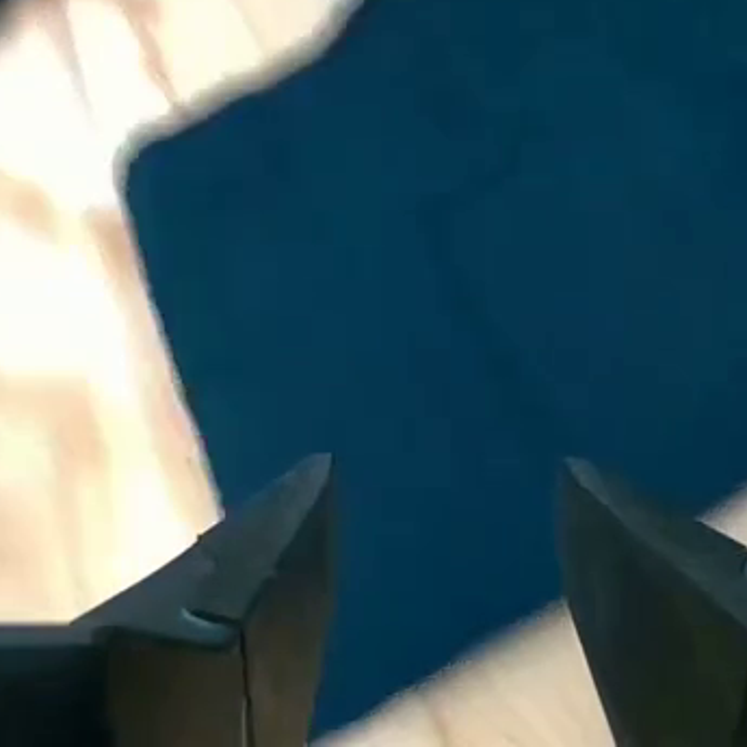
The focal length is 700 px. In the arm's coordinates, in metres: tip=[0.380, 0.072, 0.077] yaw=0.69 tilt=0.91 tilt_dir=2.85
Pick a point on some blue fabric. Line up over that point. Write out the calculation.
Blue fabric: pixel (628, 206)
Going straight down, the gripper lands at: (618, 529)
Gap right in the picture ~ 0.012 m
Gap up in the picture ~ 0.086 m
Picture right, in the arm's axes = (cos(yaw), sin(yaw)) = (cos(0.69), sin(0.69)) = (0.771, 0.637)
Picture up, in the arm's axes = (-sin(yaw), cos(yaw)) = (-0.637, 0.771)
Move = gap right * picture right + gap up * picture up = 0.012 * (0.771, 0.637) + 0.086 * (-0.637, 0.771) = (-0.046, 0.074) m
New position = tip + move = (0.380, 0.072) + (-0.046, 0.074) = (0.334, 0.146) m
Distance to move = sqrt((-0.046)**2 + 0.074**2) = 0.087 m
Lined up before moving (within 0.02 m)? 0.087 >= 0.02, so no
